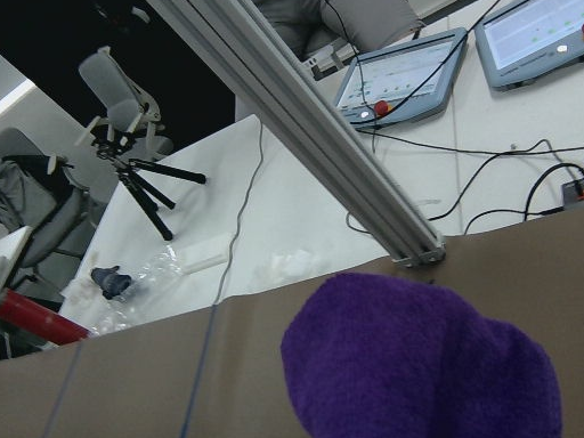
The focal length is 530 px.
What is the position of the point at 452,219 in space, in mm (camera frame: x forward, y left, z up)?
(832, -256, -1)

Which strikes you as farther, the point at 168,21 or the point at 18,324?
the point at 18,324

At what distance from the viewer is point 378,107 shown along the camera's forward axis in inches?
41.48

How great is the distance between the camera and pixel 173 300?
1.206 m

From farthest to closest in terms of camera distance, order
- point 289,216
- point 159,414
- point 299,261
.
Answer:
point 289,216 > point 299,261 > point 159,414

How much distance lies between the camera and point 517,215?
29.87 inches

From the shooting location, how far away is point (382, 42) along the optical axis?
1310 millimetres

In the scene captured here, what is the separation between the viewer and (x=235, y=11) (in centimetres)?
43.6

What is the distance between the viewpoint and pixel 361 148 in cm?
54.7

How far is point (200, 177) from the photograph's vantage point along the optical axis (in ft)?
4.645

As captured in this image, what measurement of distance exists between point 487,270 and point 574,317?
114 millimetres

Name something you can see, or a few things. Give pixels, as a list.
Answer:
- towel (432, 395)

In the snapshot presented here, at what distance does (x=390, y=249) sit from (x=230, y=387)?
320mm

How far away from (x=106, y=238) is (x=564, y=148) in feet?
4.224

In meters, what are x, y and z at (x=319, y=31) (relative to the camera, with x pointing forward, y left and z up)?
(1.562, -0.083, 0.556)

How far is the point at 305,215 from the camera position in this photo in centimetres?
108.1

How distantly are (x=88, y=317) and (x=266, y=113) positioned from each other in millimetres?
1073

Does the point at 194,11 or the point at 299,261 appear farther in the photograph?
the point at 299,261
